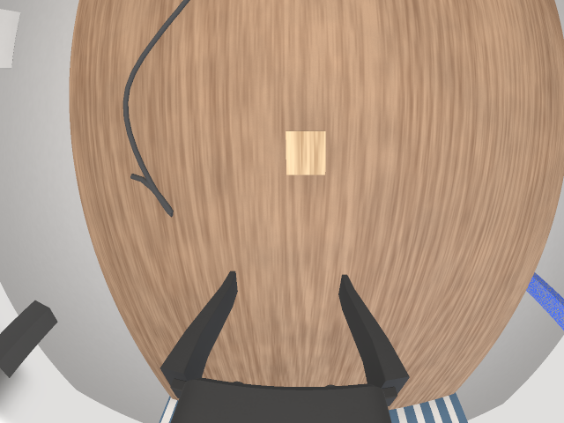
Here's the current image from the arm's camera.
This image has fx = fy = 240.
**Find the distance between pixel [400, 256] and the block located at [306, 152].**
14.4 cm

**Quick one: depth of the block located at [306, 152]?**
17.5 cm

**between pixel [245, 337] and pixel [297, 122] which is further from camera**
Pixel [245, 337]

